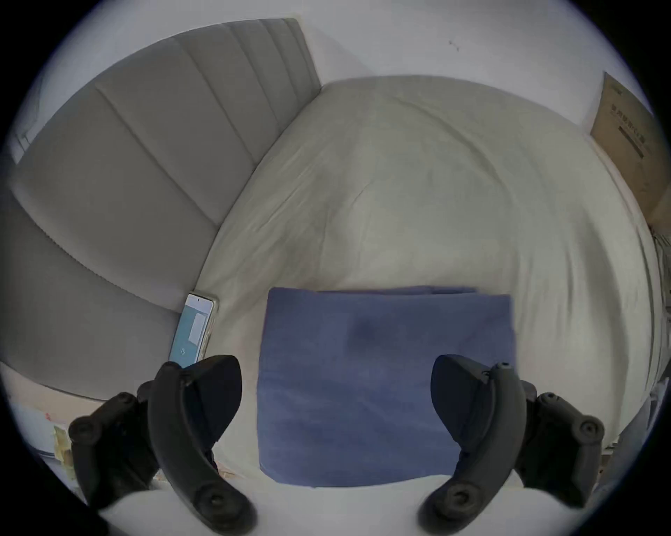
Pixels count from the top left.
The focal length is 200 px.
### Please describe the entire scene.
A folded blue-purple cloth rests on a wrinkled, pale-coloured sheet, with two black gripper fingers extending into view from the bottom. A grey padded panel with stitched seams curves along the left side, and a phone with a lit screen lies beside it. A white wall is visible at the top, and a brown cardboard-like object stands at the right edge.

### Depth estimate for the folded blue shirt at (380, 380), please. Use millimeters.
Approximately 160 millimetres

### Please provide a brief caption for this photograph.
A folded blue-purple cloth lies on a pale sheet between two black gripper fingers.

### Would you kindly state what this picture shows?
The picture shows a wide-angle view of a bed-like surface with a pale cover, on which a folded blue-purple cloth lies near two black gripper fingers, with a phone to the left.

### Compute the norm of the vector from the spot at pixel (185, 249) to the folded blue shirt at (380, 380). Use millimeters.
Approximately 327 millimetres

